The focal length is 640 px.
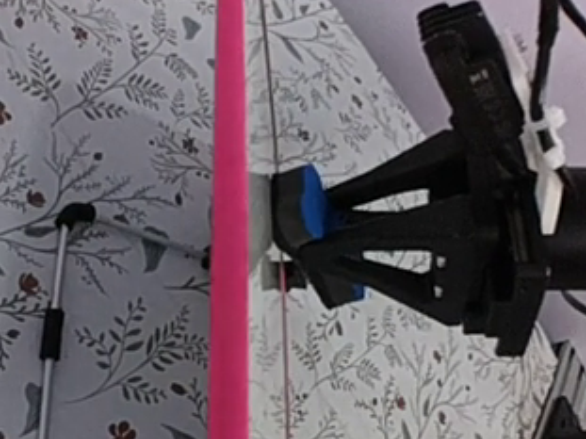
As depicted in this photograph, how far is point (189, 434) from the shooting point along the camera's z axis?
0.337m

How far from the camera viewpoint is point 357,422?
0.434 meters

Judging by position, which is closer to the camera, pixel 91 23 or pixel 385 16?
pixel 91 23

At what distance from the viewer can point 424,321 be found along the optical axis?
21.85 inches

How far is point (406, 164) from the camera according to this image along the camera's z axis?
284 mm

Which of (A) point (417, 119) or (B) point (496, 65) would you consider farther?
(A) point (417, 119)

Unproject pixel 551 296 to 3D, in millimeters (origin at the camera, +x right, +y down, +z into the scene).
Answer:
(341, 94, 797)

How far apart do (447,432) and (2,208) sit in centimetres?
38.7

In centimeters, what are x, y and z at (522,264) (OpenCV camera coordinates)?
(9.1, 1.6, 24.2)

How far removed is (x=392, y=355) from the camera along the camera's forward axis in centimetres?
50.1

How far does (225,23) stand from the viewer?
0.143m

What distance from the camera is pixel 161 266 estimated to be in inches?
14.96

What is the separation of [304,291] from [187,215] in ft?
0.346

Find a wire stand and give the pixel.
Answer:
(51, 338)

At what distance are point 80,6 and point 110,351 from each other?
26.4 centimetres

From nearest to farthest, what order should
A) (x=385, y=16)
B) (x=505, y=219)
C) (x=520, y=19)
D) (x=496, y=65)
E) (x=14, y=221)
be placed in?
(x=496, y=65), (x=505, y=219), (x=14, y=221), (x=520, y=19), (x=385, y=16)

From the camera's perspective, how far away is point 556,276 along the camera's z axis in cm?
26.6

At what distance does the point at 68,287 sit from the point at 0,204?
0.194 feet
